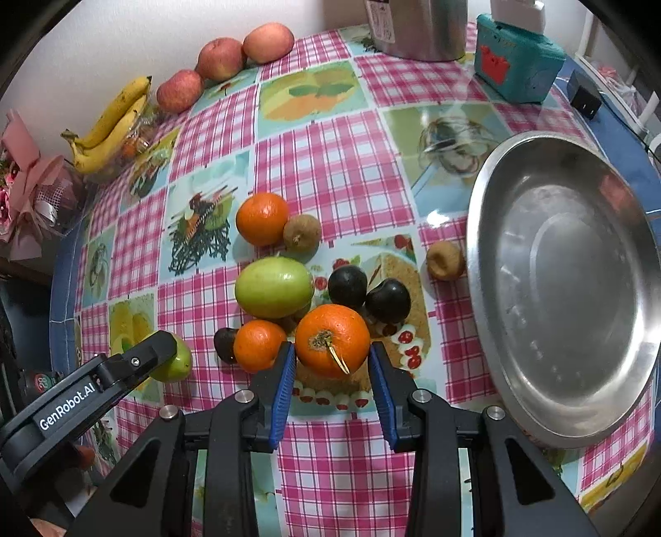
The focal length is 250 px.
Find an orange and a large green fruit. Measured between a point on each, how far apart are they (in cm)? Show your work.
Orange: at (338, 325), depth ≈ 10.6 cm
Large green fruit: at (272, 288), depth ≈ 14.6 cm
Gap across the image ≈ 4.0 cm
Depth gap = 14.6 − 10.6 = 4.0 cm
Total distance = √(gap across the image² + depth gap²) = √(4.0² + 4.0²) = 5.7 cm
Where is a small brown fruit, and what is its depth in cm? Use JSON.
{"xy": [446, 263], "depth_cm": 13.5}
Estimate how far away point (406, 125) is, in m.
0.182
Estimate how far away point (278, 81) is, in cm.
23.4
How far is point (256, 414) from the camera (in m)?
0.069
